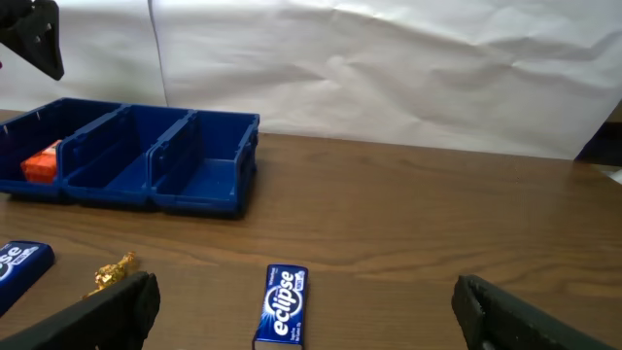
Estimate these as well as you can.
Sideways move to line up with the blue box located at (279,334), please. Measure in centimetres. 2.4 centimetres left
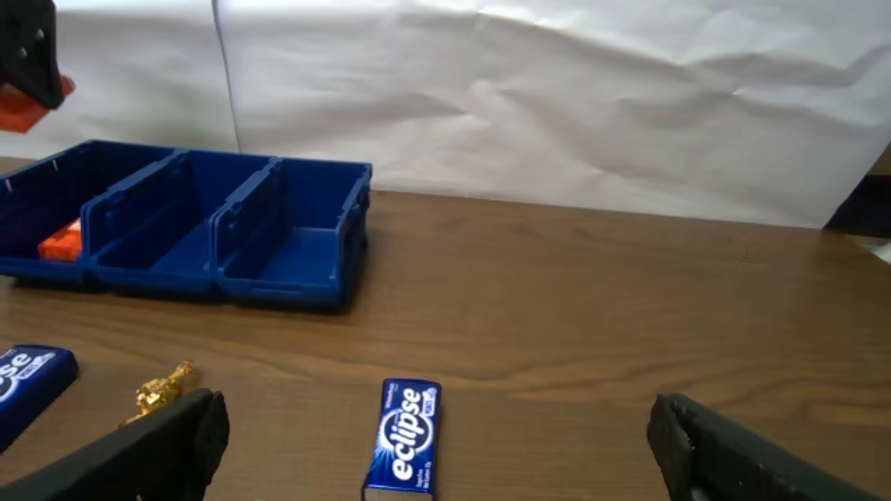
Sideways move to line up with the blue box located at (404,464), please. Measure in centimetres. 2.3 centimetres left
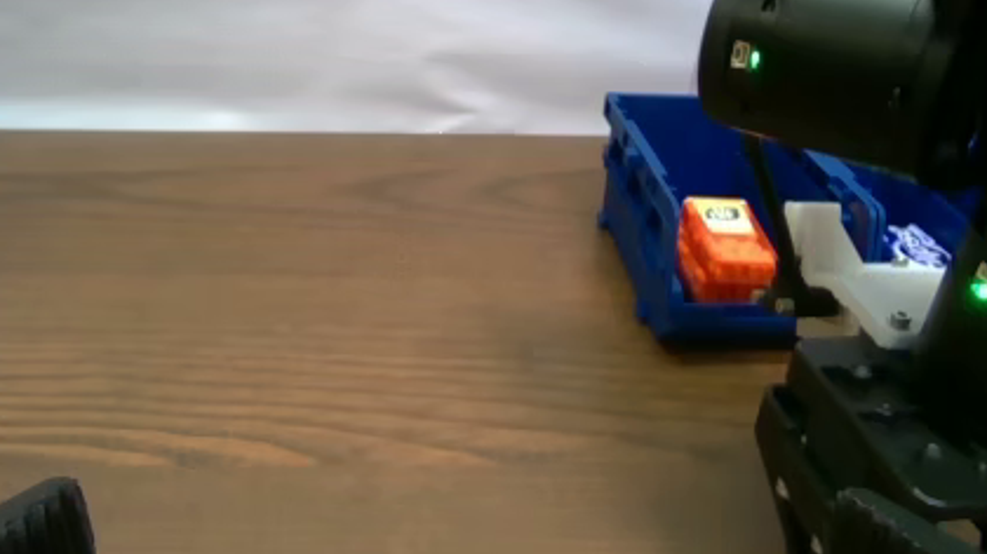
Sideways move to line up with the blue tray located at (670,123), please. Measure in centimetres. 11.9 centimetres right
